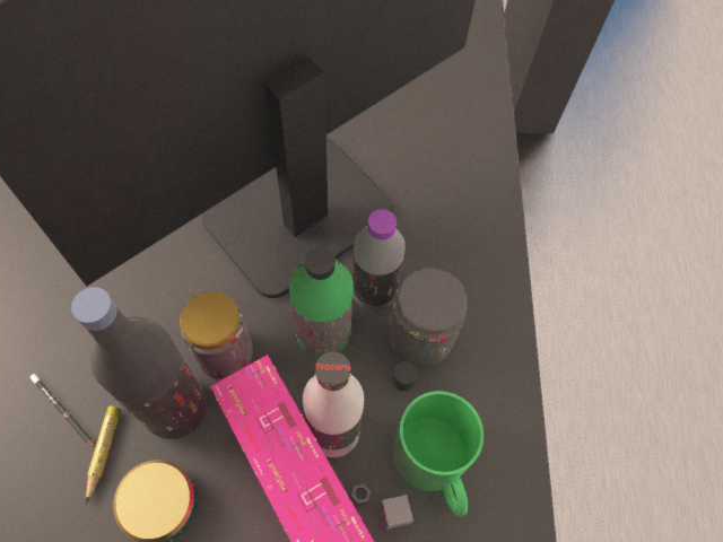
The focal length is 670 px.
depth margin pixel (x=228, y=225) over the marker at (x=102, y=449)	140 mm
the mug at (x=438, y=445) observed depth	774 mm
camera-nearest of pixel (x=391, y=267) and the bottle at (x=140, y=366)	the bottle at (x=140, y=366)
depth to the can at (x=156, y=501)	705 mm
